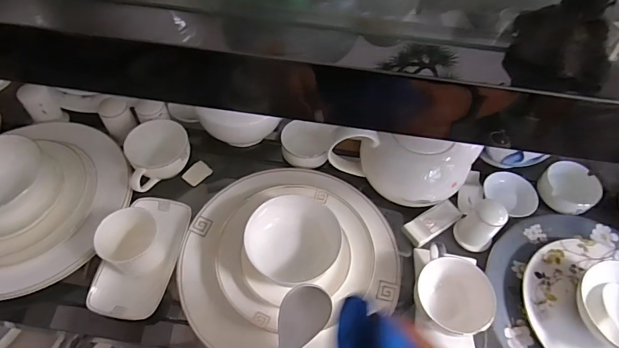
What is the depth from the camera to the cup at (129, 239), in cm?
47.6
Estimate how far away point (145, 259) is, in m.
0.481
